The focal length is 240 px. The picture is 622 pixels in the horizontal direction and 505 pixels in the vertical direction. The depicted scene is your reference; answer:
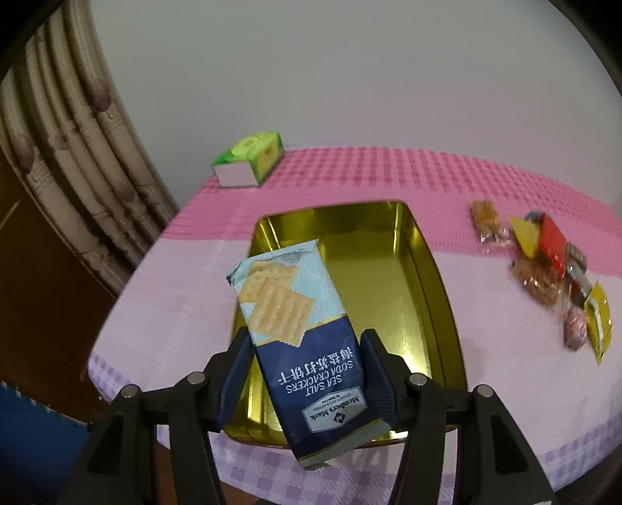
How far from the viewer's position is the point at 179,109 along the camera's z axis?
0.472m

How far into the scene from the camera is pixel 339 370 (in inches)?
3.88

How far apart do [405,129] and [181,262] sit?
0.484 meters

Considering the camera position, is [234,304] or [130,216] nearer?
[234,304]

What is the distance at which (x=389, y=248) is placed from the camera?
0.872 ft

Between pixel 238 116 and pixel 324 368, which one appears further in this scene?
pixel 238 116

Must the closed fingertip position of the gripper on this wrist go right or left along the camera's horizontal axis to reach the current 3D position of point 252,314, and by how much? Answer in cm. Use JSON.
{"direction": "left", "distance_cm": 2.5}

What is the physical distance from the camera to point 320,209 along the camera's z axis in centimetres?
26.2

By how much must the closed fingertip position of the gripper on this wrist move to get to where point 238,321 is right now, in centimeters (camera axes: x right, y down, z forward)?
(-5.6, 1.1, 5.9)

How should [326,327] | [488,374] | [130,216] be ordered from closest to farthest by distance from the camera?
[326,327], [488,374], [130,216]

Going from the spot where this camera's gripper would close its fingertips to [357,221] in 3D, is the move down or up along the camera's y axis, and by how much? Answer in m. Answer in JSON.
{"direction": "up", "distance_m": 0.088}

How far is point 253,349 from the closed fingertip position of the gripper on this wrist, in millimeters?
36

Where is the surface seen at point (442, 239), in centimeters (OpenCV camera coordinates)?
(17.1, -3.4, 26.3)

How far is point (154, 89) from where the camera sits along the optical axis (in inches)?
16.54

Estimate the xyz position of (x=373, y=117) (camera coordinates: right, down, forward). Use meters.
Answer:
(0.135, -0.305, 0.402)

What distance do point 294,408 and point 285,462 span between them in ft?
0.375

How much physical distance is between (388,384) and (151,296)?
338 millimetres

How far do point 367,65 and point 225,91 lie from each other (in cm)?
32.0

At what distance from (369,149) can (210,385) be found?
0.501 m

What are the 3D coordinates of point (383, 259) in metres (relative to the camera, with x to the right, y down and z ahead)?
(0.087, -0.009, 0.259)

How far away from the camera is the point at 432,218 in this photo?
0.288m

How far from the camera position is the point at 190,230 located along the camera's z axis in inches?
14.73

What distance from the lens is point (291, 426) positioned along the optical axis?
0.088 meters

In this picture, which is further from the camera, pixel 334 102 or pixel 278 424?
pixel 334 102

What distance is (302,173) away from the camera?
419 millimetres

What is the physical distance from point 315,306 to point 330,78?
46.0 centimetres

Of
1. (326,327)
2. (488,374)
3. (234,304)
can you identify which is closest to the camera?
(326,327)
